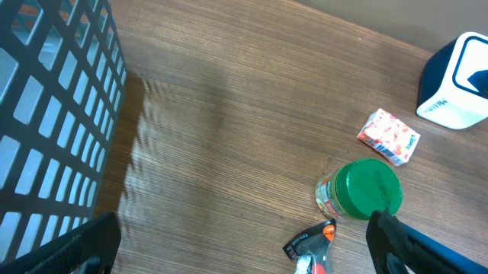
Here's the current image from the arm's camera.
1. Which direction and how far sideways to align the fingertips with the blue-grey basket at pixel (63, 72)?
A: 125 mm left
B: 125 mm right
A
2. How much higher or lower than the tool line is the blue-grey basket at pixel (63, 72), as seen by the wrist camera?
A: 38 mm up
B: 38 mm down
A
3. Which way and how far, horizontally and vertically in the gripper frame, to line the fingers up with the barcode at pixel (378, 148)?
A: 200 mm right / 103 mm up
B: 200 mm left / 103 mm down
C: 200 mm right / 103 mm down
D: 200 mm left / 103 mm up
C
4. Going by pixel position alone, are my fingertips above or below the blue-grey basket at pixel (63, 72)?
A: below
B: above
A
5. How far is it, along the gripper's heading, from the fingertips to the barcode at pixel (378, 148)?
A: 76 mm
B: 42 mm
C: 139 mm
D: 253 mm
D
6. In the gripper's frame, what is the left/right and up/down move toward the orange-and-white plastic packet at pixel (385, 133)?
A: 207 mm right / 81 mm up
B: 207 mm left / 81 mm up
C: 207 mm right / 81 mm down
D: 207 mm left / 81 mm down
C
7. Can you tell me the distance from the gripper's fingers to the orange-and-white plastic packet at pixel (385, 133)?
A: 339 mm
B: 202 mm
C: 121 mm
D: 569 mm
A
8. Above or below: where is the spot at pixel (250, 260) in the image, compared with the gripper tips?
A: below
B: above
A
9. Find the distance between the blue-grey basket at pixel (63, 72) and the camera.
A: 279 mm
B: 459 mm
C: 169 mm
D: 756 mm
C
